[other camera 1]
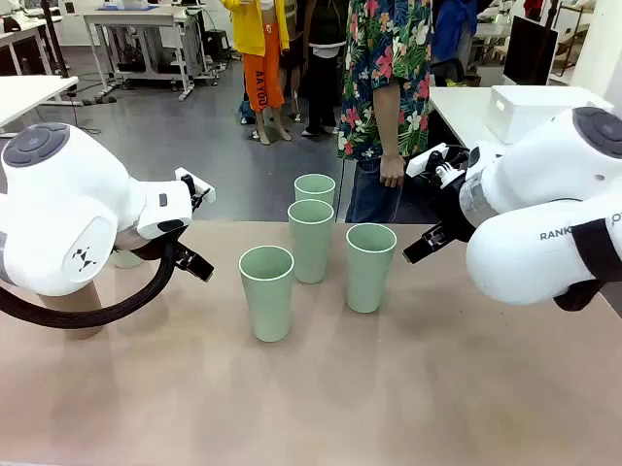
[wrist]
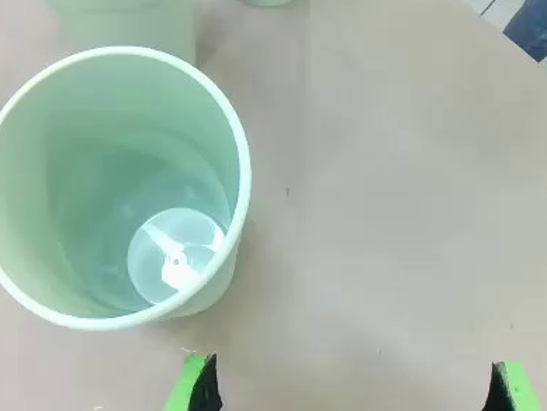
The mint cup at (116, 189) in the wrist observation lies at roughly 0.242 m from the camera.
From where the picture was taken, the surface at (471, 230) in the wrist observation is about 0.308 m away.
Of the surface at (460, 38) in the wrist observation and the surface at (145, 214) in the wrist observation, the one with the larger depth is the surface at (460, 38) in the wrist observation.
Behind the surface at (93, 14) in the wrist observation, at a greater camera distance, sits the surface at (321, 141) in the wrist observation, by 0.112 m.
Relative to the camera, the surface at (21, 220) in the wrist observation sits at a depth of 0.166 m.
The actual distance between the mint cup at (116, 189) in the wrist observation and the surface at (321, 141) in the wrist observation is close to 0.137 m.
